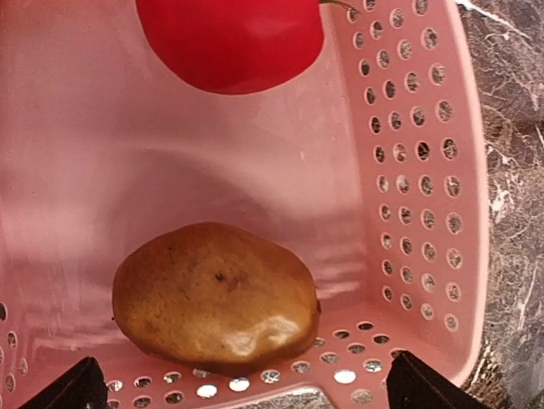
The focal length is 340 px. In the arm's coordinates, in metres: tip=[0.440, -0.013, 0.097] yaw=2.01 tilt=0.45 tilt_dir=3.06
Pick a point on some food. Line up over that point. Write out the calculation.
Food: at (214, 298)
Going straight down, the gripper lands at: (231, 343)
Error right in the image ≈ -0.006 m
Error up in the image ≈ 0.018 m
Image right, in the arm's axes = (cos(yaw), sin(yaw)) = (cos(2.01), sin(2.01)) = (-0.425, 0.905)
Image up, in the arm's axes = (-sin(yaw), cos(yaw)) = (-0.905, -0.425)
Move = error right * image right + error up * image up = -0.006 * (-0.425, 0.905) + 0.018 * (-0.905, -0.425) = (-0.014, -0.013) m
New position = tip + move = (0.440, -0.013) + (-0.014, -0.013) = (0.426, -0.026) m
Length of the move = sqrt((-0.014)^2 + (-0.013)^2) = 0.019 m
Lined up already (within 0.02 m)? 0.019 < 0.02, so yes
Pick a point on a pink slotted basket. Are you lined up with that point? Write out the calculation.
Pink slotted basket: at (74, 151)
Going straight down, the gripper lands at: (231, 343)
Error right in the image ≈ -0.066 m
Error up in the image ≈ 0.076 m
Image right, in the arm's axes = (cos(yaw), sin(yaw)) = (cos(2.01), sin(2.01)) = (-0.425, 0.905)
Image up, in the arm's axes = (-sin(yaw), cos(yaw)) = (-0.905, -0.425)
Move = error right * image right + error up * image up = -0.066 * (-0.425, 0.905) + 0.076 * (-0.905, -0.425) = (-0.041, -0.092) m
New position = tip + move = (0.440, -0.013) + (-0.041, -0.092) = (0.399, -0.105) m
Length of the move = sqrt((-0.041)^2 + (-0.092)^2) = 0.101 m
Lined up (within 0.02 m)? 0.101 >= 0.02, so no
